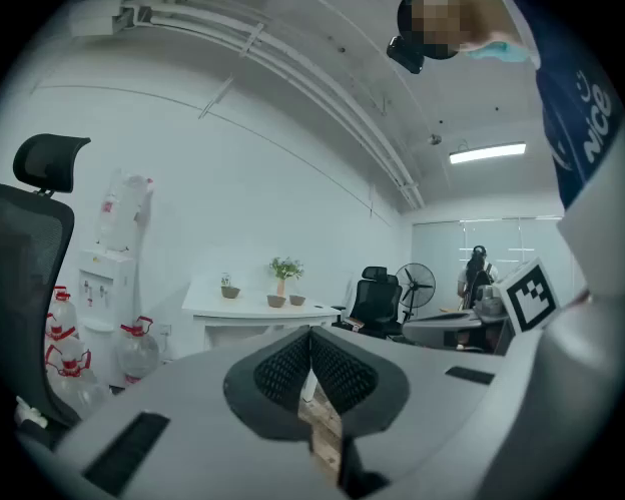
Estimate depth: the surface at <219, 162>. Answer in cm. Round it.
100 cm.
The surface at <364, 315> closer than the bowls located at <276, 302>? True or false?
False.
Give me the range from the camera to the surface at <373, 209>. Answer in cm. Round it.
247 cm.
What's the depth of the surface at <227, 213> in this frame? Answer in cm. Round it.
106 cm.
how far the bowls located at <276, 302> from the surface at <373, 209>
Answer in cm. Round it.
232 cm.
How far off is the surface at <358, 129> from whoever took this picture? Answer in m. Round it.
1.54 m.
